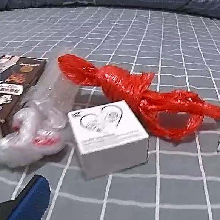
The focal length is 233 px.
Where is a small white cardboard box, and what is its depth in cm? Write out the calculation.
Position in the image: (108, 136)
Edges: (74, 146), (145, 129)
Apparent size = √((145 − 74)² + (146 − 129)²) = 73 px
Physical size ≈ 7.3 cm
Depth = focal length × physical size ÷ apparent size = 233 × 7.3 ÷ 73 = 23.3 cm
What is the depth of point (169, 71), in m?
0.427
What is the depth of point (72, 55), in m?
0.290
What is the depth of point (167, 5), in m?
0.830
